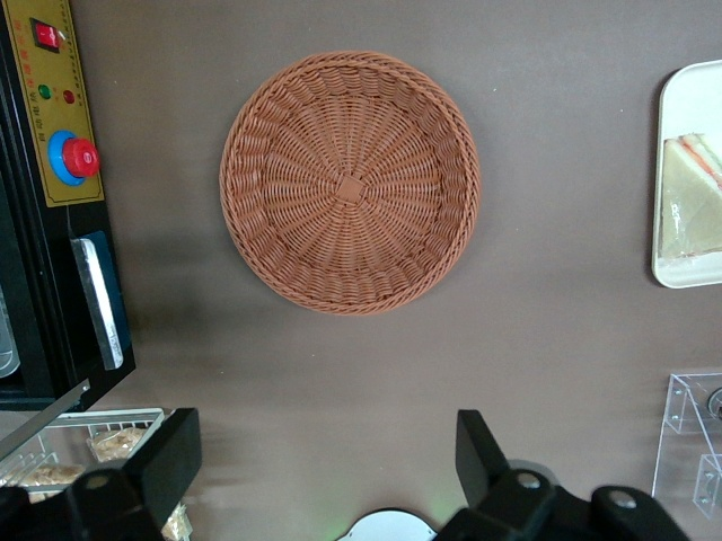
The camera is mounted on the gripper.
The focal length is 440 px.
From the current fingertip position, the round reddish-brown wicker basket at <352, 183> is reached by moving 0.000 m to the right, 0.102 m up and 0.384 m forward.
